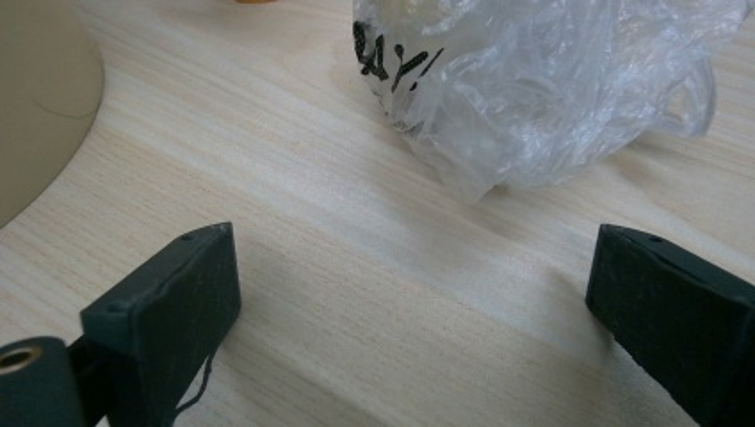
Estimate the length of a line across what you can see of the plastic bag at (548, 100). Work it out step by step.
Physical size ≈ 8.7 cm
Edges: (380, 100), (714, 100)
Apparent size = 714 - 380 = 334 px
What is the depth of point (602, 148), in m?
0.09
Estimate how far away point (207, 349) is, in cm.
7.2
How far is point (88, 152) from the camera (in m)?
0.12
